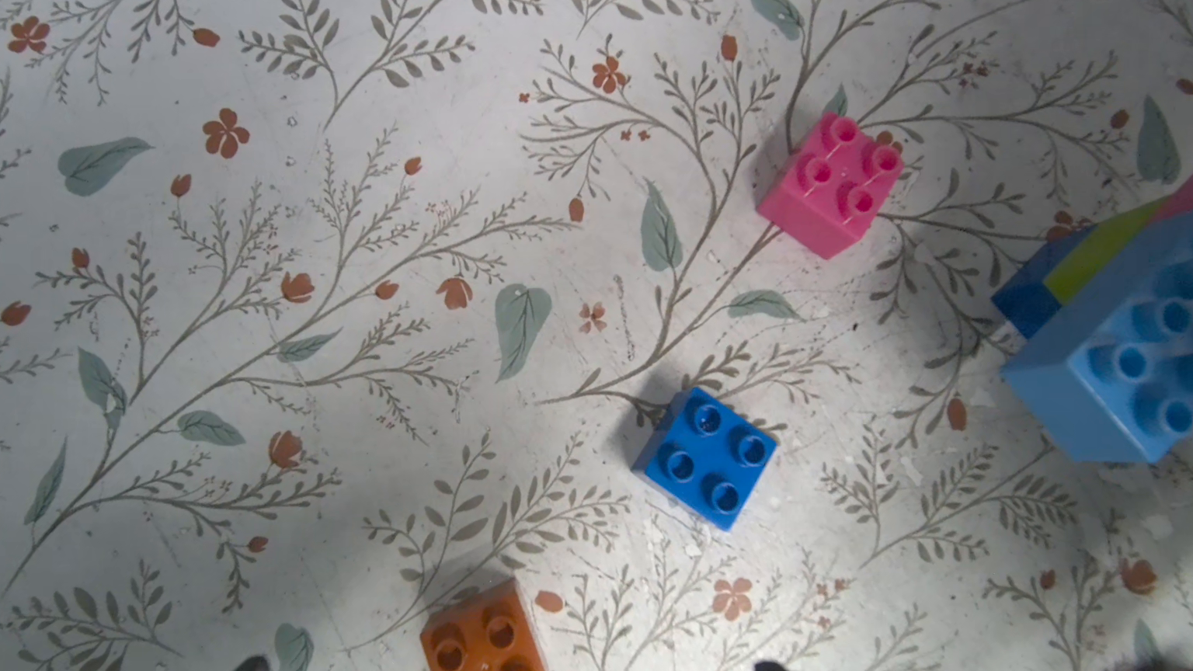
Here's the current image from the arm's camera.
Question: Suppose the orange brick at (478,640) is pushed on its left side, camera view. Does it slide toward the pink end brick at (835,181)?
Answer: yes

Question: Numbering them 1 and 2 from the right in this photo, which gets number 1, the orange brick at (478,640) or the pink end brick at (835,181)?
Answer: the pink end brick

